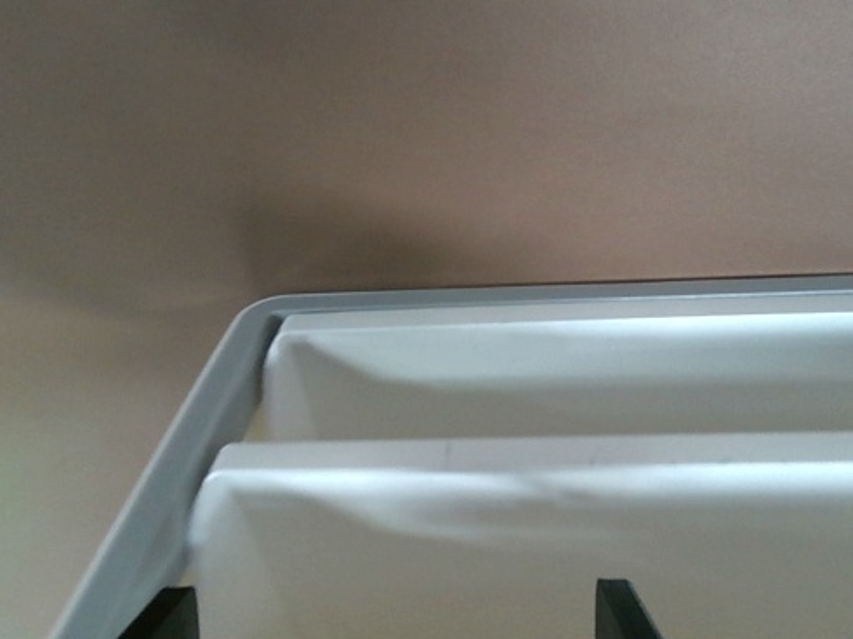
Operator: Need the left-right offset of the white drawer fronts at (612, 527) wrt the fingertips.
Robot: Right: 2.2 inches
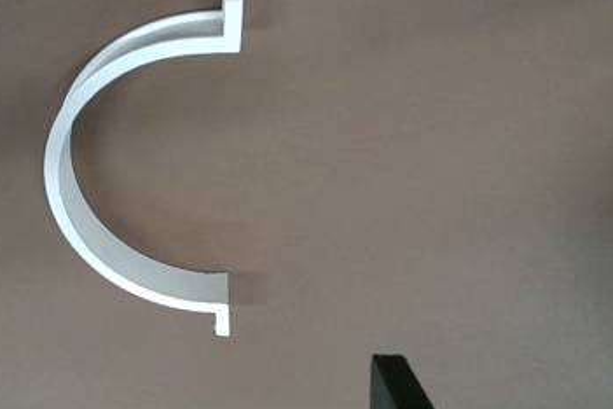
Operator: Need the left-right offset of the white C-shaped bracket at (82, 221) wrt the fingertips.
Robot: Left: 2.3 inches
